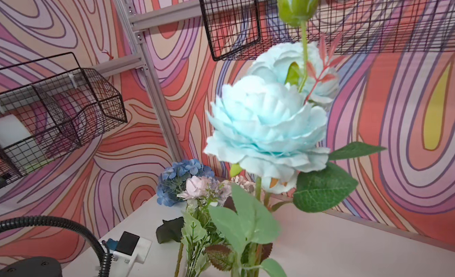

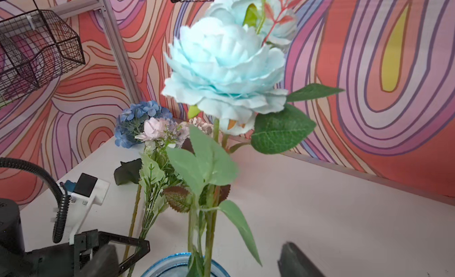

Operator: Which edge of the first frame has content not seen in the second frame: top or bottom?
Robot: Top.
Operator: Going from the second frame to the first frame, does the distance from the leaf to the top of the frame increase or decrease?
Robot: Increase.
